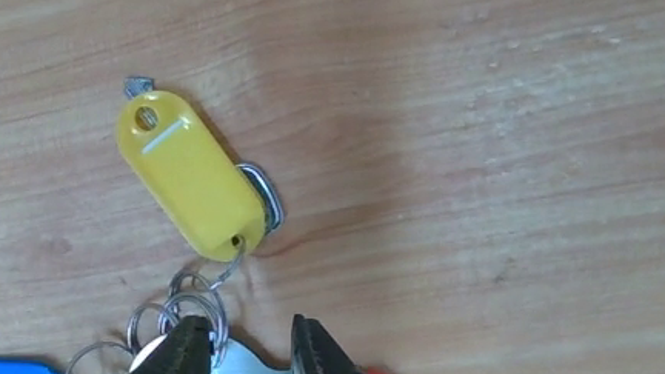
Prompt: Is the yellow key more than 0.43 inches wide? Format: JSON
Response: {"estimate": true}

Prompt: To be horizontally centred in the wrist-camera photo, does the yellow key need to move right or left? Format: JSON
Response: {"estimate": "right"}

